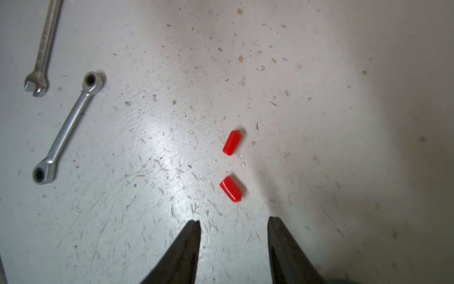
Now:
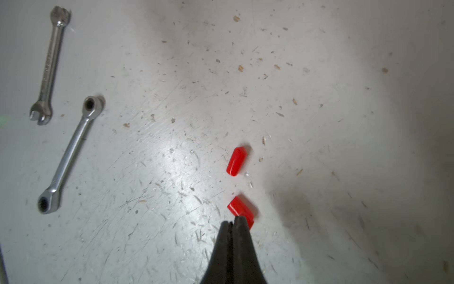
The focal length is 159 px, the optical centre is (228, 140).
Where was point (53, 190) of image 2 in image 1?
[50, 161]
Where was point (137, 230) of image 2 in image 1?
[134, 202]
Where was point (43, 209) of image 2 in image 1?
[39, 180]
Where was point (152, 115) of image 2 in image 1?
[154, 95]
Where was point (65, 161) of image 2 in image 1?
[63, 133]
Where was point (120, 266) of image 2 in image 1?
[117, 234]
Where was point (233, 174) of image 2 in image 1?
[228, 154]
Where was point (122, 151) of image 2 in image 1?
[122, 128]
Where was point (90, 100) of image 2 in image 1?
[91, 76]
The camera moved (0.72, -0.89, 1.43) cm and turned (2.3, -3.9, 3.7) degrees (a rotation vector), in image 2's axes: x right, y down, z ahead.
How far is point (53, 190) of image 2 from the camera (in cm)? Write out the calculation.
Same point in image 1: (50, 161)
Lens distortion: small
Without the rotation = (50, 161) rotated by (-2.3, 3.9, -3.7) degrees = (73, 176)
Parallax in x = 73 - 53 = 20 px
Pixels from centre = 73 - 228 = -155 px
Depth = (focal length * move right - pixels from centre * move ahead) / parallax = (159 * 0.72 - (-155) * 1.43) / 20 = (114.48 - (-221.65)) / 20 = 336.13 / 20 = 16.8 cm
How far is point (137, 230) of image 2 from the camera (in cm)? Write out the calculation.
Same point in image 1: (134, 202)
Lens distortion: small, but non-square pixels can throw off triangulation
Depth by eye ~ 15.6 cm
